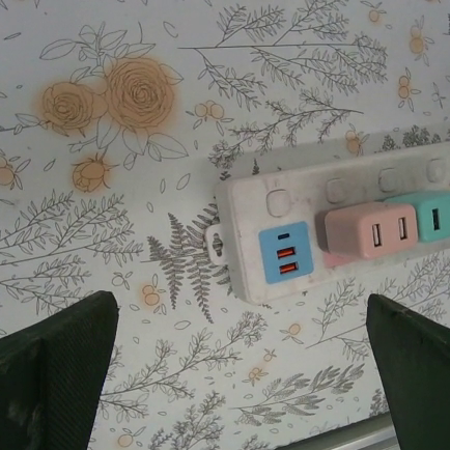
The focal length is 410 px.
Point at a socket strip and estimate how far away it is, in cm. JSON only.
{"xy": [259, 202], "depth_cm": 24.3}
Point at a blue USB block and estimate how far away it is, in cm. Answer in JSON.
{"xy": [285, 244], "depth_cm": 25.3}
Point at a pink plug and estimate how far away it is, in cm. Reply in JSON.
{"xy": [370, 230], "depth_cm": 21.8}
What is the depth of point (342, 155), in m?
0.29
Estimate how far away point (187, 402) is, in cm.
27.4
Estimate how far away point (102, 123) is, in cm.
23.7
